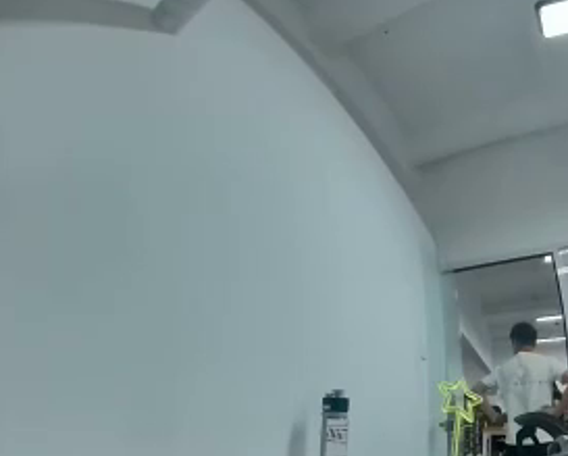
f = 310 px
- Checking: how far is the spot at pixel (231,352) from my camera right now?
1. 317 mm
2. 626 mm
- 2
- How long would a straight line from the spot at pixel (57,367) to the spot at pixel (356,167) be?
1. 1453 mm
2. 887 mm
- 1
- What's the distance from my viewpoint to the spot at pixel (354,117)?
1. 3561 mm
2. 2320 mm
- 2
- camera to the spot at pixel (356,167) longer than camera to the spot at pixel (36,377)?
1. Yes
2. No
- 1
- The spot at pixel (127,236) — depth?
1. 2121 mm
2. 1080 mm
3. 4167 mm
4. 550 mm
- 4
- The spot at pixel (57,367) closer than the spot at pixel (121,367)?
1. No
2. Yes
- 2
